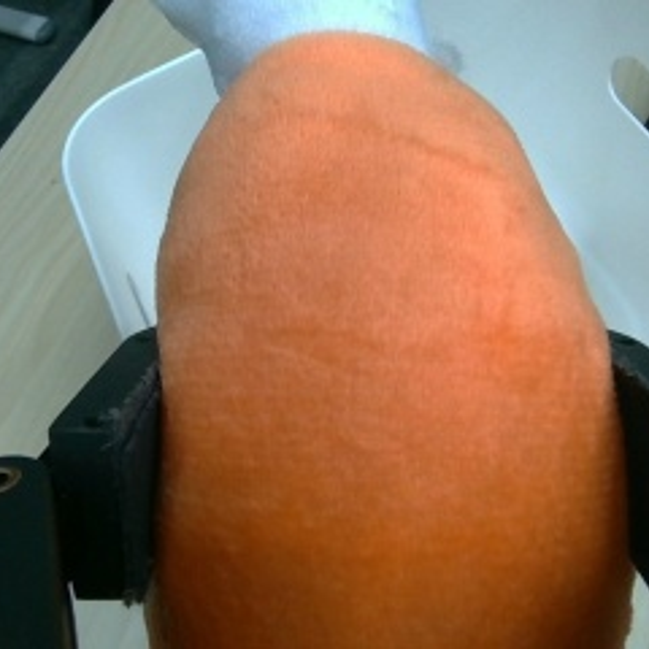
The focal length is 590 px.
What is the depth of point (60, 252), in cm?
37.2
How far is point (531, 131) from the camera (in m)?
0.336
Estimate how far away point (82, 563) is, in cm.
6.9
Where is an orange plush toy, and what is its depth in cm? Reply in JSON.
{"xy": [393, 501], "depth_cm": 6.5}
